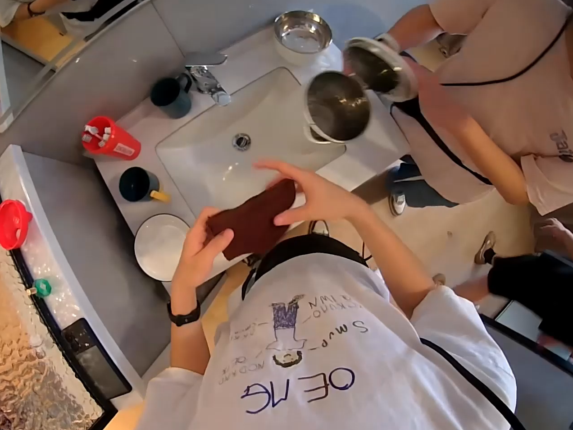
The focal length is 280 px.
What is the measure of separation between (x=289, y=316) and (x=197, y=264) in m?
0.149

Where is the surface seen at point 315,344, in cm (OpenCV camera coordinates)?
(3.9, 14.9, 29.8)

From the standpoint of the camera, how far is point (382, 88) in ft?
1.389

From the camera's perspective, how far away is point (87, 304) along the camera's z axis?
1.294ft

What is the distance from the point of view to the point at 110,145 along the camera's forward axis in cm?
52.7

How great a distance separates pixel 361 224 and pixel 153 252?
20.58 inches

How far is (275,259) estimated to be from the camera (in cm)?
62.6

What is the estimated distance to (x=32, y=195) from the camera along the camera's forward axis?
374mm

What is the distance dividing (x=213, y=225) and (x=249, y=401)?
221mm

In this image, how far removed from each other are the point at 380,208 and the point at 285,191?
4.332 ft

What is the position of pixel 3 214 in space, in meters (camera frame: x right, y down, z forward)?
(-0.514, -0.014, 0.311)

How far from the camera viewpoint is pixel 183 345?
38.6 centimetres

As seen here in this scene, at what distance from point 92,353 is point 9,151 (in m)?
0.466

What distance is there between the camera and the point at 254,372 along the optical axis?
271 mm

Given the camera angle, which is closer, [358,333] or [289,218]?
[358,333]

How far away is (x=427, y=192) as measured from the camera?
827 millimetres

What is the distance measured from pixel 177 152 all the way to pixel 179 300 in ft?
1.581

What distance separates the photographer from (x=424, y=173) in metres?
0.745

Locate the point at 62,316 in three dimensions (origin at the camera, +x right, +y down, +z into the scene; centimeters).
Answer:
(-40.7, 18.9, 36.3)
